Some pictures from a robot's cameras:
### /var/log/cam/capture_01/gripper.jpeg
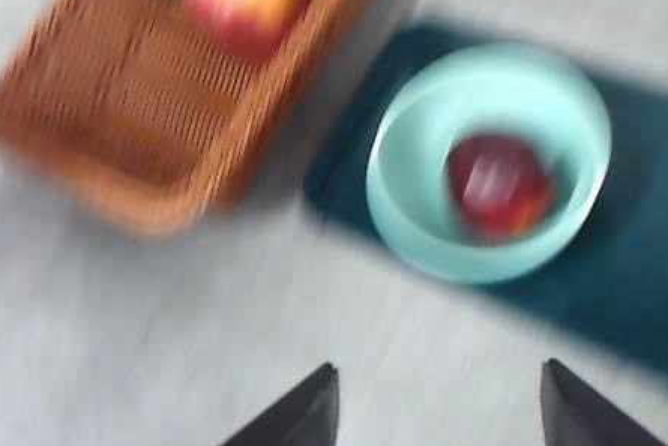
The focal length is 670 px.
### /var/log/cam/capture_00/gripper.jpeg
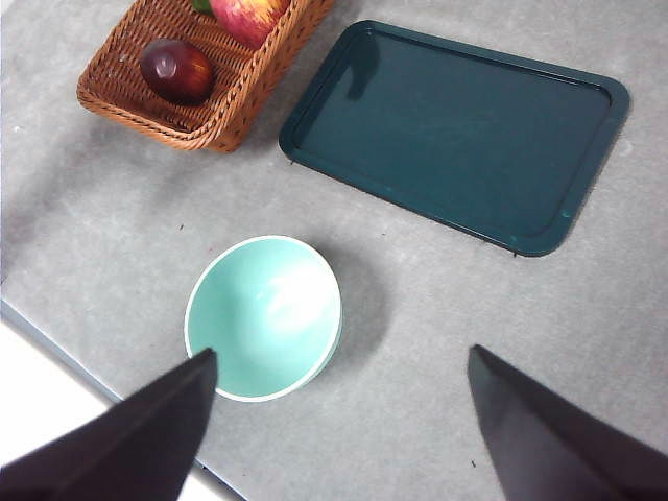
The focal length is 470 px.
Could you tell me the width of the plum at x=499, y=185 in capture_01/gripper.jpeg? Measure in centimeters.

4.8 cm

